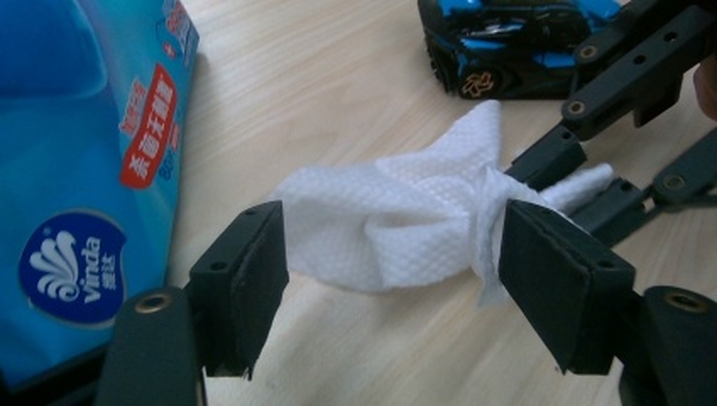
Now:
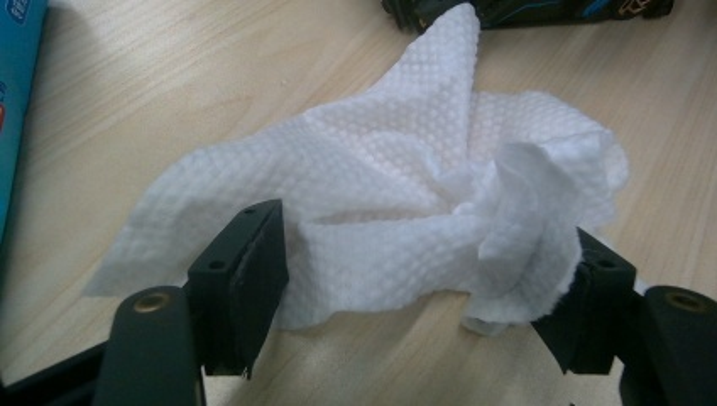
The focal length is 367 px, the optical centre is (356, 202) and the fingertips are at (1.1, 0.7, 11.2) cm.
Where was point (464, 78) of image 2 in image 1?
[494, 145]
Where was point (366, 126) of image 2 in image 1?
[420, 173]
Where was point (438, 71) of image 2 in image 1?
[476, 139]
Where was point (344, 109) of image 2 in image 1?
[406, 160]
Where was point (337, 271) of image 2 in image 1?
[381, 259]
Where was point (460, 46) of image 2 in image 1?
[492, 124]
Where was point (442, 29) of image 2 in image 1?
[480, 113]
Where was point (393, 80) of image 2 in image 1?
[443, 143]
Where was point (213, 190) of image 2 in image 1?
[319, 193]
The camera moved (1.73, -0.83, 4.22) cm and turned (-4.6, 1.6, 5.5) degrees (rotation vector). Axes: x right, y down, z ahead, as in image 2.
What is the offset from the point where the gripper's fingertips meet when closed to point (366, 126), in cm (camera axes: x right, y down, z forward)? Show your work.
In image 1: (420, 173)
Lens distortion: small
With the camera's turn undone = (420, 173) rotated by (4.6, -1.6, -5.5) degrees = (406, 138)
Parallax in x = 406 - 366 = 40 px
Pixels from centre = 406 - 356 = 50 px
Depth = (focal length * move right - pixels from centre * move ahead) / parallax = (367 * 1.73 - 50 * 4.22) / 40 = (634.91 - 211) / 40 = 423.91 / 40 = 10.6 cm
Right of the camera = (x - centre x) * depth / focal length = (366 - 356) * 10.6 / 367 = 0.3 cm
Down from the camera = (y - centre y) * depth / focal length = (126 - 202) * 10.6 / 367 = -2.2 cm
Offset = (right, down, depth) - fingertips = (0.3, -2.2, 10.6) - (1.1, 0.7, 11.2) = (-0.8, -2.9, -0.6) cm
Between the fingers? no
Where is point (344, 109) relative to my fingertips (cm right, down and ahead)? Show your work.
In image 1: (406, 160)
Lens distortion: small
With the camera's turn undone = (406, 160) rotated by (4.6, -1.6, -5.5) degrees = (390, 126)
Parallax in x = 390 - 344 = 46 px
Pixels from centre = 390 - 356 = 34 px
Depth = (focal length * move right - pixels from centre * move ahead) / parallax = (367 * 1.73 - 34 * 4.22) / 46 = (634.91 - 143.48) / 46 = 491.43 / 46 = 10.7 cm
Right of the camera = (x - centre x) * depth / focal length = (344 - 356) * 10.7 / 367 = -0.3 cm
Down from the camera = (y - centre y) * depth / focal length = (109 - 202) * 10.7 / 367 = -2.7 cm
Offset = (right, down, depth) - fingertips = (-0.3, -2.7, 10.7) - (1.1, 0.7, 11.2) = (-1.4, -3.4, -0.5) cm
Between the fingers? no
